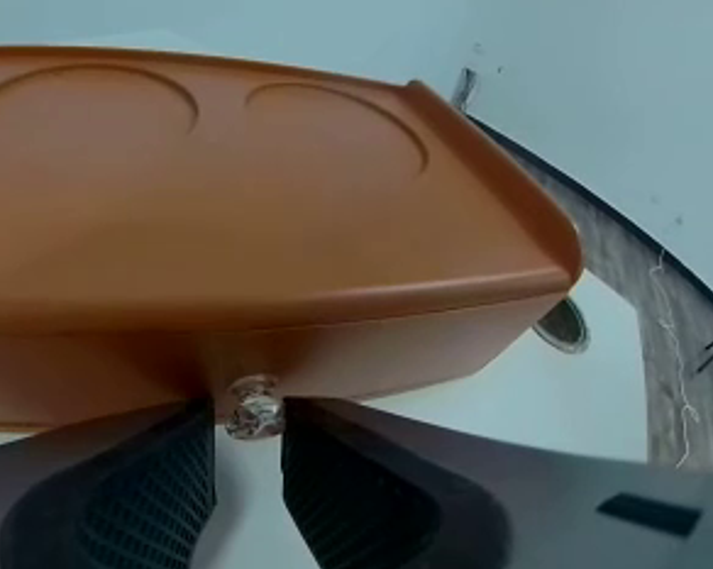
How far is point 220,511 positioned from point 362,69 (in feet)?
5.193

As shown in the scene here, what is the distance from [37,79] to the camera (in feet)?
0.296

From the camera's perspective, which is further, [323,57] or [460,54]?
[460,54]

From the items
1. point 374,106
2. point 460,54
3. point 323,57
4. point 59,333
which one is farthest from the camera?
point 460,54

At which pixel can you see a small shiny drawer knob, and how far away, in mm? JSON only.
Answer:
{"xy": [252, 409], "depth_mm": 100}

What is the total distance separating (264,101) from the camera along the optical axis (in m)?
0.129

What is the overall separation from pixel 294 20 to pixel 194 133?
98.9 cm

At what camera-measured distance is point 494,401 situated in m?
0.181

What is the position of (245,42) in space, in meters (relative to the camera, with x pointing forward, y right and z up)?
(0.746, -0.244, 0.589)

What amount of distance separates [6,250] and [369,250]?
10.0 cm

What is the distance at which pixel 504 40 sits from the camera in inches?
99.33

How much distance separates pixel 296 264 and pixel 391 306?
0.098ft

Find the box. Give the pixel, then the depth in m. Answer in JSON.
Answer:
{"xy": [169, 230], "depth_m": 0.087}

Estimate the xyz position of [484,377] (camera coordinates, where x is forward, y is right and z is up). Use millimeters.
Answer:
(189, 64, -46)

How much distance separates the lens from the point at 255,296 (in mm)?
88

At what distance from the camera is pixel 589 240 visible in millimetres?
2417

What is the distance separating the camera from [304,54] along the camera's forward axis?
3.232ft

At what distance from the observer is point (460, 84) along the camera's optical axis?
2.736m
